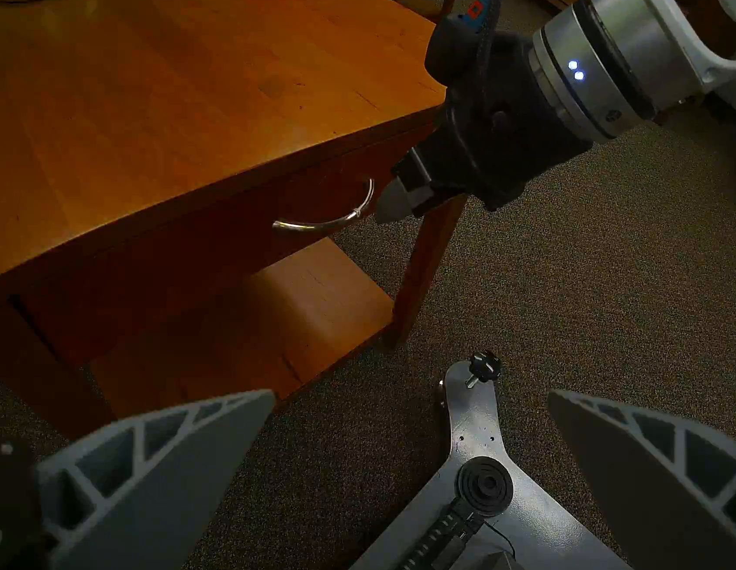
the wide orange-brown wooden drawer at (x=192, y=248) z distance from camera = 30.2 centimetres
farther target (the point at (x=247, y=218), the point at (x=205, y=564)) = the point at (x=205, y=564)
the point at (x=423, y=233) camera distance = 67.1 centimetres
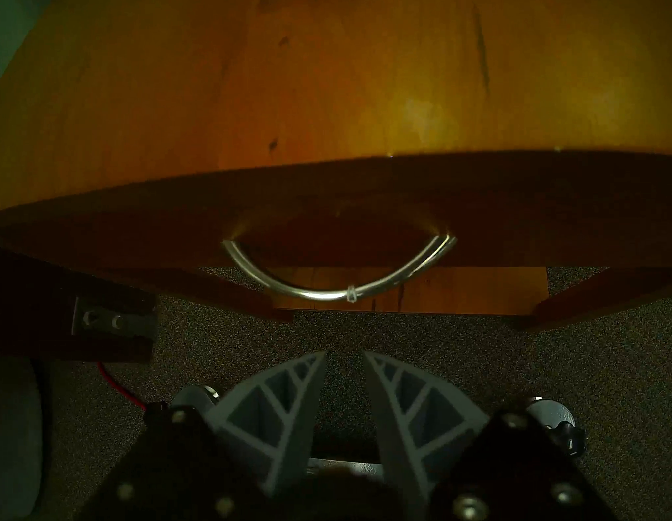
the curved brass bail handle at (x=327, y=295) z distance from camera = 14.0 centimetres
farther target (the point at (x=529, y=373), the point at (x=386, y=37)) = the point at (x=529, y=373)
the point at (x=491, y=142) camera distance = 7.3 centimetres
